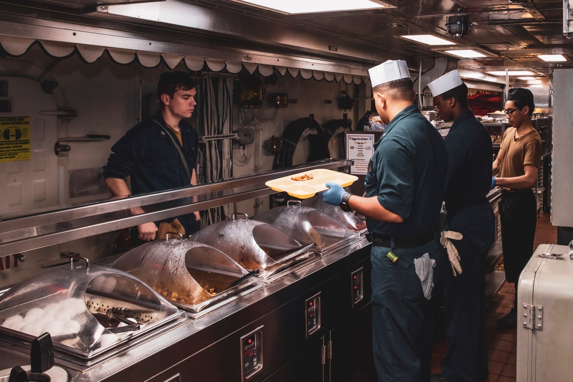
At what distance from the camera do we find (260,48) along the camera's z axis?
407cm

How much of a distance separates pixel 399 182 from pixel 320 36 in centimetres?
227

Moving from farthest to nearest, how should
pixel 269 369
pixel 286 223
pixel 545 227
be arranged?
pixel 545 227, pixel 286 223, pixel 269 369

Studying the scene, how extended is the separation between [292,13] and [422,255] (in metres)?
1.64

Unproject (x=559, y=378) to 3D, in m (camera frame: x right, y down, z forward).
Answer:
(1.29, 0.89, 2.47)

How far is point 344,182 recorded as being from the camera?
2.99 meters

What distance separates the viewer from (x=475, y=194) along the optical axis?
10.9 feet

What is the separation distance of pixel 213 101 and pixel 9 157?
2.21 m

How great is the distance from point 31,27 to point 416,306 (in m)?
2.27

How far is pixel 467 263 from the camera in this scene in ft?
10.9

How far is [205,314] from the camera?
2.14m

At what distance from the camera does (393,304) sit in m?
2.58

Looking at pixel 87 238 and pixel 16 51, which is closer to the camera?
pixel 16 51

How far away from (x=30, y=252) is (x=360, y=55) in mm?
3393

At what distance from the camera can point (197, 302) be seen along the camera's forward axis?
2.27 meters

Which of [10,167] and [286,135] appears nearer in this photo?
[10,167]

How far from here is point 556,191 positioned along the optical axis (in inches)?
120

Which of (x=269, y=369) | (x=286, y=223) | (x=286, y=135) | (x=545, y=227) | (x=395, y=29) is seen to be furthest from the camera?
(x=545, y=227)

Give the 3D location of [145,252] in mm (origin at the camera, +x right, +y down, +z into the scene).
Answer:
(-676, 296, 2512)

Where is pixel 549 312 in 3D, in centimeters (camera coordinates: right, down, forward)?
(123, 57, 246)

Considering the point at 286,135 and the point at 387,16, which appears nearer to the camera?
the point at 387,16

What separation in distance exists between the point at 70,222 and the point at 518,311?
2.09 m

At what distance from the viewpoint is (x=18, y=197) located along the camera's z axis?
3.94 m
